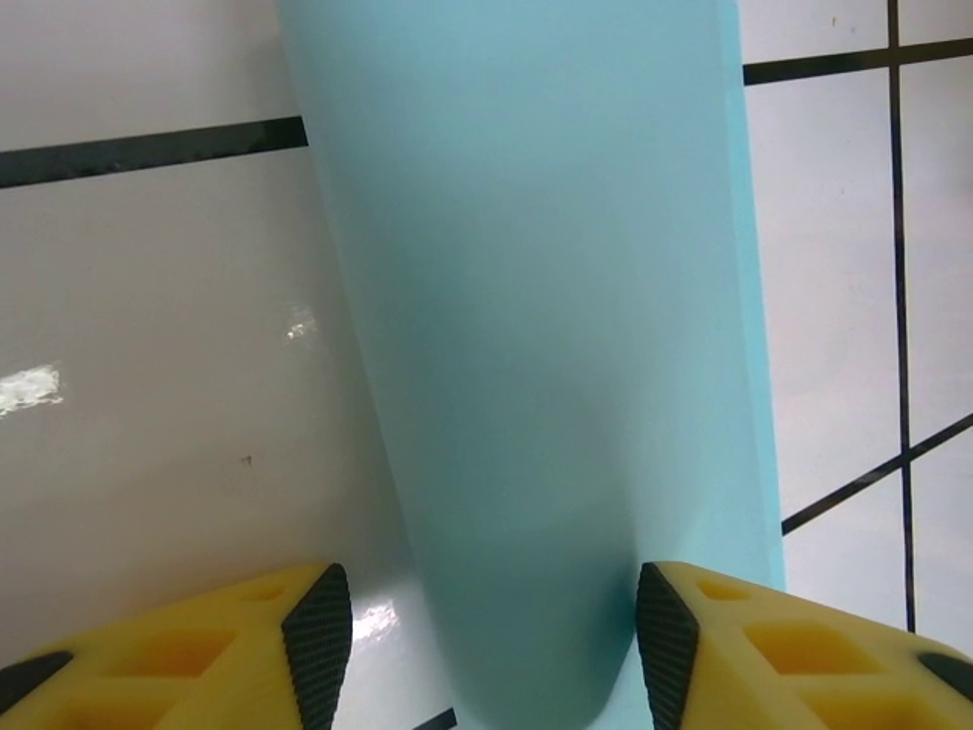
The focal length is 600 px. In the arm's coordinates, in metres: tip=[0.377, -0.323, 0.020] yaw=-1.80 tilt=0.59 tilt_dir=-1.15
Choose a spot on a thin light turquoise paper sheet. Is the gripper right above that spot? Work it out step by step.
Thin light turquoise paper sheet: at (532, 163)
Where the gripper would land: (469, 567)
Offset right in the image ≈ 0.011 m
Offset up in the image ≈ 0.066 m
Image right, in the arm's axes = (cos(yaw), sin(yaw)) = (cos(-1.80), sin(-1.80)) = (-0.227, -0.974)
Image up, in the arm's axes = (-sin(yaw), cos(yaw)) = (0.974, -0.227)
Move = offset right × image right + offset up × image up = 0.011 × (-0.227, -0.974) + 0.066 × (0.974, -0.227) = (0.062, -0.026) m
Goal = tip + move = (0.377, -0.323) + (0.062, -0.026) = (0.439, -0.349) m
Length of the move = √(0.062² + (-0.026)²) = 0.067 m
Lined up (within 0.02 m)? 0.067 ≥ 0.02, so no
